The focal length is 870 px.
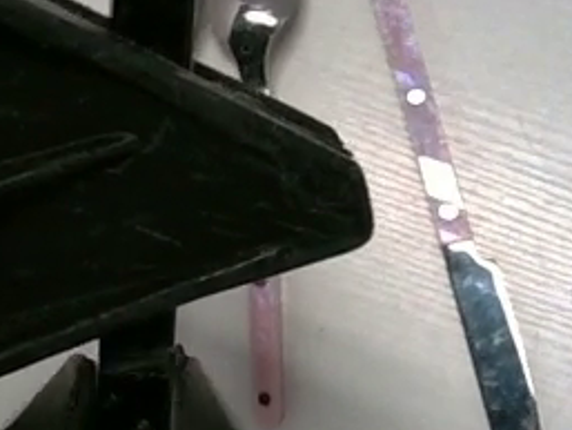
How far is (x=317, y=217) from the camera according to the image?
129 mm

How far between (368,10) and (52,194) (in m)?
0.263

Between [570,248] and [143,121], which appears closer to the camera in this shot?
[143,121]

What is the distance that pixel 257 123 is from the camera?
0.124 metres

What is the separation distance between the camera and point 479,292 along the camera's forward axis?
1.079ft

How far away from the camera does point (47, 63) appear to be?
11.5cm

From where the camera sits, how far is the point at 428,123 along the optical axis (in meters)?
0.345

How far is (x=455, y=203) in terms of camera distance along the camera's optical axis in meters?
0.337

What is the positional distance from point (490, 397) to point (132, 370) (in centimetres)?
21.4

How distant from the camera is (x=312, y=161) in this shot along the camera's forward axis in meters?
0.127

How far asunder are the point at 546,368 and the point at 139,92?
240 millimetres

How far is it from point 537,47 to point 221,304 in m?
0.154

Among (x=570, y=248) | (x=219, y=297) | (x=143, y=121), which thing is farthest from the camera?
(x=219, y=297)

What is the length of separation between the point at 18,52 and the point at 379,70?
25.4 cm

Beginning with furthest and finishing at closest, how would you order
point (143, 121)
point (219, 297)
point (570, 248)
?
point (219, 297)
point (570, 248)
point (143, 121)

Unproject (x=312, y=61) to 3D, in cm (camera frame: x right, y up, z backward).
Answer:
(1.0, 6.2, -36.2)

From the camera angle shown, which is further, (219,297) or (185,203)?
(219,297)

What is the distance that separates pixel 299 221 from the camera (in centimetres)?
12.8

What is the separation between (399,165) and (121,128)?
0.774 ft

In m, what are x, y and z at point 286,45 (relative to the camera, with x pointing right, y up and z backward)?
(-0.001, 0.069, -0.366)

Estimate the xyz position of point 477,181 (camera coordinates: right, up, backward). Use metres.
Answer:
(0.070, 0.012, -0.338)

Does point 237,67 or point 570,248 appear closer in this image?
point 570,248

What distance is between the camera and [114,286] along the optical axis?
0.123 meters
